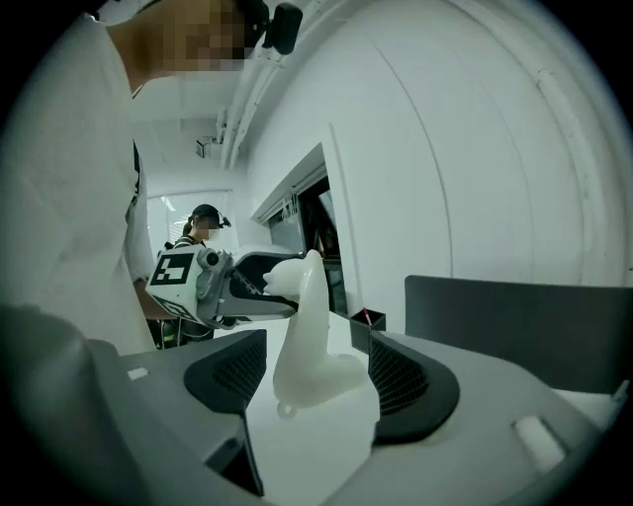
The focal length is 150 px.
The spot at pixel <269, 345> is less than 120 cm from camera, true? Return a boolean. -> True
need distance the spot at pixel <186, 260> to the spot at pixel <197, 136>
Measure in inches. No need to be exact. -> 119 in
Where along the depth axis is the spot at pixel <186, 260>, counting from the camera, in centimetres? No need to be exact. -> 15 cm
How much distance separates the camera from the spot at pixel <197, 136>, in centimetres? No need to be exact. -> 168 cm
